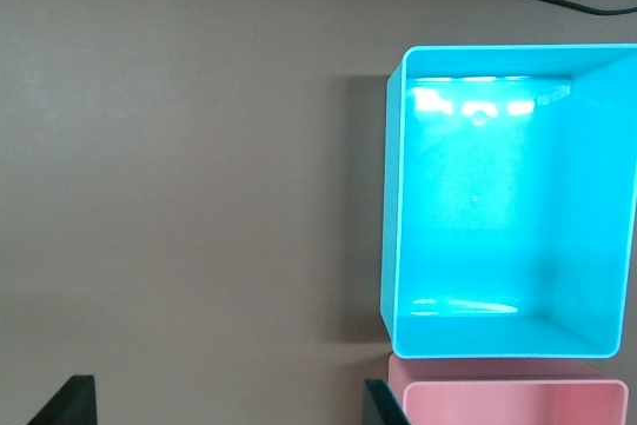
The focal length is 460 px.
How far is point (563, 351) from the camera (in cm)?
47.7
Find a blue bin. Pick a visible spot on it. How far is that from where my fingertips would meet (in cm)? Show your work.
Where the fingertips would meet: pixel (233, 389), depth ~ 16.4 cm
Blue bin: pixel (512, 139), depth ~ 54.2 cm
Ahead = object depth - fingertip depth = 54.2 - 16.4 = 37.8 cm
Right of the fingertips ~ 31.0 cm
Down from the fingertips ~ -16.0 cm
Total distance = sqrt(ahead**2 + right**2 + down**2) = sqrt(37.8**2 + 31.0**2 + (-16.0)**2) = 51.4 cm
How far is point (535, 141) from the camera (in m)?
0.54
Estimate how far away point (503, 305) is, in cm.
57.1
